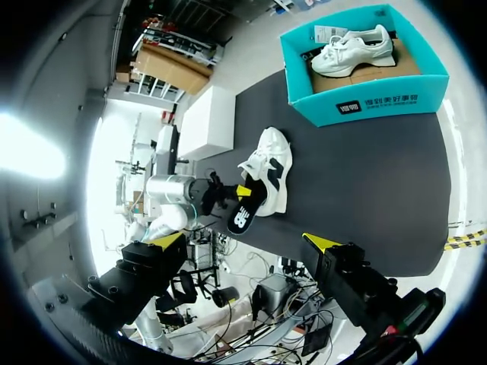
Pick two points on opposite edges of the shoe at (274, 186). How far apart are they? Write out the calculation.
True span: about 24.3 cm
Endpoints: (258, 141), (284, 212)
Span in the image = sqrt((284 - 258)^2 + (212 - 141)^2) = 76 px
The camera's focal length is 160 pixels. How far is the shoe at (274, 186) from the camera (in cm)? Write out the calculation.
Depth = focal length * true span / span in the image = 160 * 24.3 / 76 = 51.2 cm
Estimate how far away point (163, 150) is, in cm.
172.7
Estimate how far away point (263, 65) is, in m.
1.709
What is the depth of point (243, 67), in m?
2.035
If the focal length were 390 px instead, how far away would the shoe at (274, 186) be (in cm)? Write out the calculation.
Depth = focal length * true span / span in the image = 390 * 24.3 / 76 = 124.7 cm
